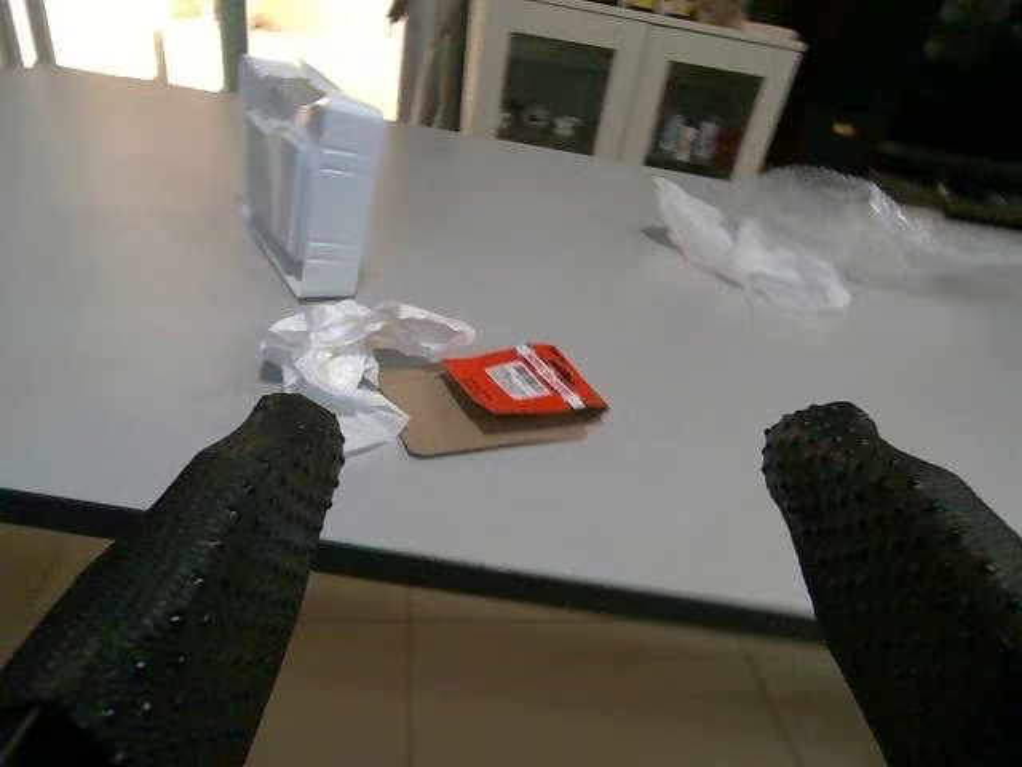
the white tissue at x=792, y=278 depth estimate (m): 0.472
physical length of the white tissue at x=792, y=278 (m): 0.161
